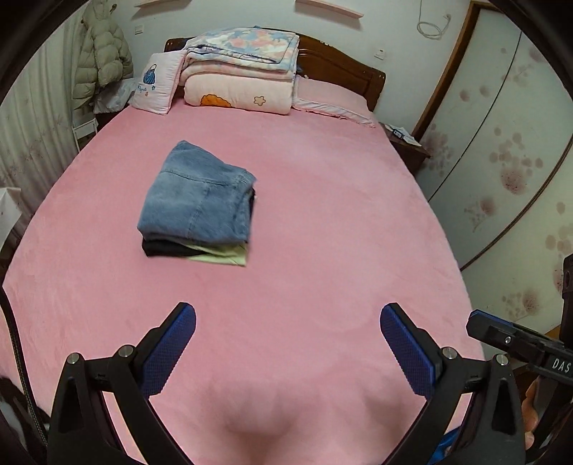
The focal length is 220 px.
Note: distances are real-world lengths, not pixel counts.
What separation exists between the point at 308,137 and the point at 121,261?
0.962 meters

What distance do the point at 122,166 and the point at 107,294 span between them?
530mm

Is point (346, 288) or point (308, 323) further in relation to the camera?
point (346, 288)

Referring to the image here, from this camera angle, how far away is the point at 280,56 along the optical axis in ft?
2.816

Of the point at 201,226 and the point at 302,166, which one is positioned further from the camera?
the point at 302,166

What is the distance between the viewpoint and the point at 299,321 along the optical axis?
46.7cm

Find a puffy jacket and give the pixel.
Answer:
(100, 61)

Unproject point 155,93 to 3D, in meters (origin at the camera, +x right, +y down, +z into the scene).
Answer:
(-0.722, -0.830, 0.850)

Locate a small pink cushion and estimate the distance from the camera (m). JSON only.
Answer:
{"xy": [158, 84], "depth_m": 0.817}

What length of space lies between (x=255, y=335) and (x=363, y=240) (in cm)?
43.4

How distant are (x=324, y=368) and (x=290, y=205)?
0.477 metres

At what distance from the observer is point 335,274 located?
22.13 inches

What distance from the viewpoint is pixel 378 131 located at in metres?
1.337

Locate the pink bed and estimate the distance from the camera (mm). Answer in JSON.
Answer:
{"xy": [322, 222], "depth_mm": 669}

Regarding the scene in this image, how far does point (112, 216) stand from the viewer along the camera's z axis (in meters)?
0.508

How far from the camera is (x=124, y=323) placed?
0.362 m

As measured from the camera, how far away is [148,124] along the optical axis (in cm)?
84.3

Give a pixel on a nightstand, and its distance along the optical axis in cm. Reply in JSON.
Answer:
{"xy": [414, 157], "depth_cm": 157.7}

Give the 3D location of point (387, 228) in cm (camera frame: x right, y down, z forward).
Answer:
(36.1, -5.4, 72.8)

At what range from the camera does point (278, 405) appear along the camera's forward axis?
0.341 m

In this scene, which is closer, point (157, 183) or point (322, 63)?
point (157, 183)

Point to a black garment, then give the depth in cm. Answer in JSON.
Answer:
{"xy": [168, 249], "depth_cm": 47.1}
